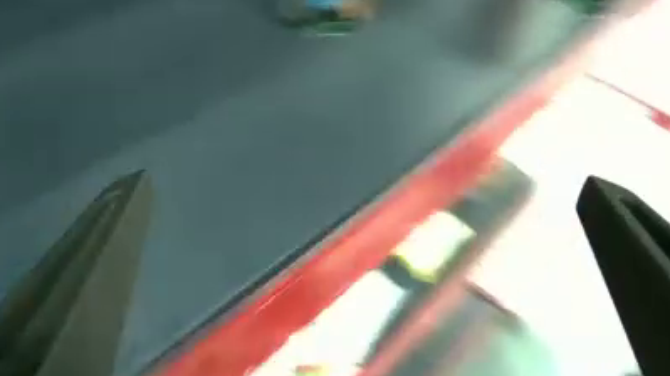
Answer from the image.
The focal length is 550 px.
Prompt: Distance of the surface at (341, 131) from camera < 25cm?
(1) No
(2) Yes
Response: (1)

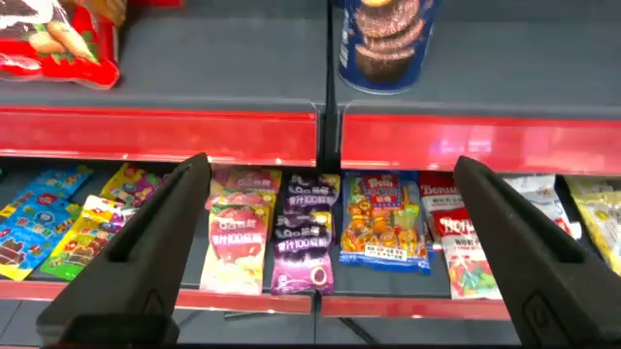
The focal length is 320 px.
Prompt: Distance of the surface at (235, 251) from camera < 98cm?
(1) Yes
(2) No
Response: (1)

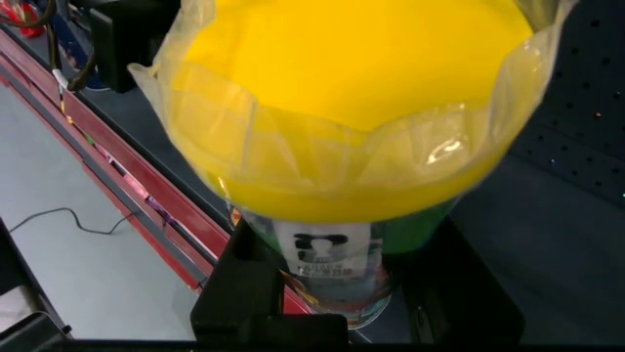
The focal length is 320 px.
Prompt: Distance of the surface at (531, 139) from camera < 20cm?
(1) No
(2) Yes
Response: (1)

